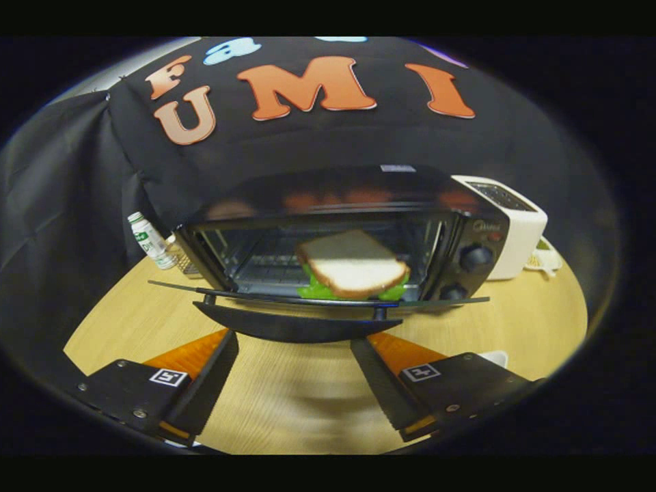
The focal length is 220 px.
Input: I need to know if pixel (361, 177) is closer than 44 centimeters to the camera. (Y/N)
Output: Y
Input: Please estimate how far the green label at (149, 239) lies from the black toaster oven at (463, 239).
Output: 58.8 centimeters
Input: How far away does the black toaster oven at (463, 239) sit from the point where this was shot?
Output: 17.8 centimeters
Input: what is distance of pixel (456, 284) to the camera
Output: 21.8 centimeters
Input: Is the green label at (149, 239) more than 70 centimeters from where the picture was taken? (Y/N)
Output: N
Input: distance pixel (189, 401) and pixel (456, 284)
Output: 25.7 centimeters
